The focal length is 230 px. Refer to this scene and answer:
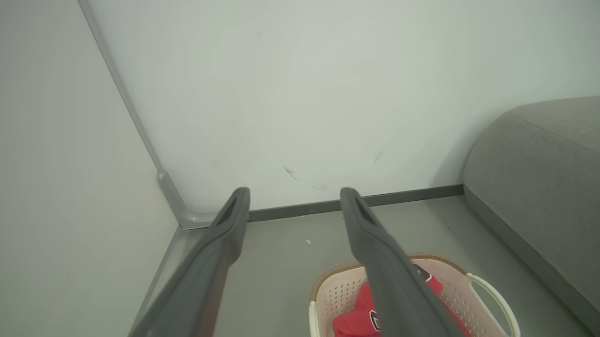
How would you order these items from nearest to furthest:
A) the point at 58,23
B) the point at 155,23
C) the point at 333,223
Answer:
the point at 58,23, the point at 155,23, the point at 333,223

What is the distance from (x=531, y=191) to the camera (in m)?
0.455

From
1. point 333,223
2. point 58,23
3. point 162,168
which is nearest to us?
point 58,23

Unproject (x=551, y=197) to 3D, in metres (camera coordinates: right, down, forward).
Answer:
(0.484, 0.063, 0.415)

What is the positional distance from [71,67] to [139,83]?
0.138 m

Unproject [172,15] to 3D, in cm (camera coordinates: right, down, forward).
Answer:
(-25.2, -29.9, 44.6)

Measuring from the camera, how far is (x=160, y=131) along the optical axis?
0.570 metres

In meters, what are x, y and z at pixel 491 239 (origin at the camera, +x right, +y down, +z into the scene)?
(0.528, 0.206, 0.611)

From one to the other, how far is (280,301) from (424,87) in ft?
2.037

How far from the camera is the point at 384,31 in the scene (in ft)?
1.597

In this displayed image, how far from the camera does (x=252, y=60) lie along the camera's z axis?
0.503m

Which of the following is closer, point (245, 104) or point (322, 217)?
point (245, 104)

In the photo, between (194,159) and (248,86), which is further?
(194,159)

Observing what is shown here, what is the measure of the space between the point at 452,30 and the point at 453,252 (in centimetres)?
54.3

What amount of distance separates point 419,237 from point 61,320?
2.496 ft

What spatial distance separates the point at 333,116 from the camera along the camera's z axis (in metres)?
0.588

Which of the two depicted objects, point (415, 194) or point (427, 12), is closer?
point (427, 12)

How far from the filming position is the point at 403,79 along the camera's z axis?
0.546 meters

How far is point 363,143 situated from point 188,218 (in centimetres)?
53.2

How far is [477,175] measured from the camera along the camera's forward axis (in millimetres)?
599

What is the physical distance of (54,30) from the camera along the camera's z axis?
0.344 meters

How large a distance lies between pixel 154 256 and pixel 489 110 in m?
0.928

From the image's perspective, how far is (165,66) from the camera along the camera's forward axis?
49.4cm
